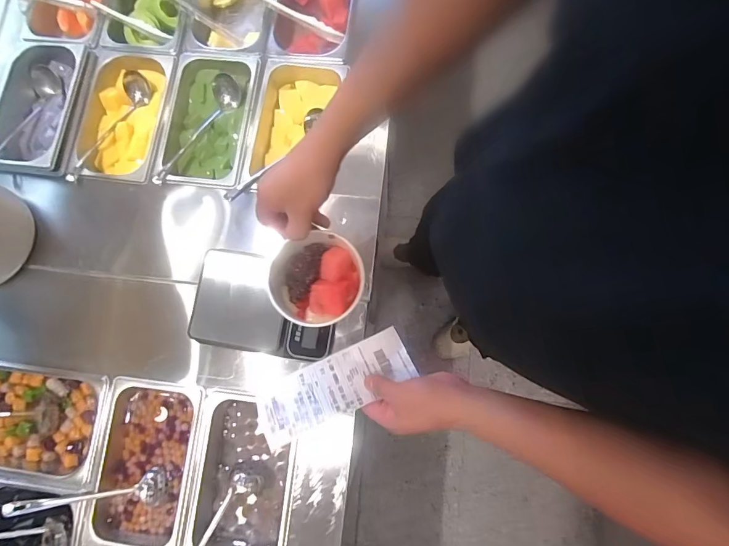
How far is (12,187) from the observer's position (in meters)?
0.704

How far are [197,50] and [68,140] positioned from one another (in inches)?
11.40

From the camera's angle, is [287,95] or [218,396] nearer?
[218,396]

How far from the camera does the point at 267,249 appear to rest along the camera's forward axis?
2.343 feet

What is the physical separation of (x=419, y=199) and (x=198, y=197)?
0.982m

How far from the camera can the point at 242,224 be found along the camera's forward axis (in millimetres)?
699

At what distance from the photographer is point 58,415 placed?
2.158ft

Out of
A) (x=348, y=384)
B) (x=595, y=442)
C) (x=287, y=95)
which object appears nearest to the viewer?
(x=595, y=442)

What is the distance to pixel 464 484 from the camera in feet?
4.284

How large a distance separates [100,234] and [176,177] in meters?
0.165

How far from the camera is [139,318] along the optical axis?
68.7 centimetres

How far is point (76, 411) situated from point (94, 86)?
59.0cm

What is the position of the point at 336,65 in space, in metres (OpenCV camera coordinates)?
(-0.052, -0.389, 0.749)

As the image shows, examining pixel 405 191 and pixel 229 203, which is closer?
pixel 229 203

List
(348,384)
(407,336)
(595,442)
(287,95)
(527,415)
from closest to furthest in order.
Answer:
(595,442)
(527,415)
(348,384)
(287,95)
(407,336)

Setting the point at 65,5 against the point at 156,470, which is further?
the point at 65,5

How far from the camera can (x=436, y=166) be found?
1.493 meters

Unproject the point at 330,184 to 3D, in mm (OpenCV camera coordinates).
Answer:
(-36, -94, 424)

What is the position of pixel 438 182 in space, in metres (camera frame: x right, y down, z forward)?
(0.281, -0.346, 1.527)

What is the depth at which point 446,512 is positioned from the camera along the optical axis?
50.98 inches

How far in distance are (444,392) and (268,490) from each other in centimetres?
38.7

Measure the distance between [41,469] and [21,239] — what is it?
37.7cm

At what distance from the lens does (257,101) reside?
0.755 meters
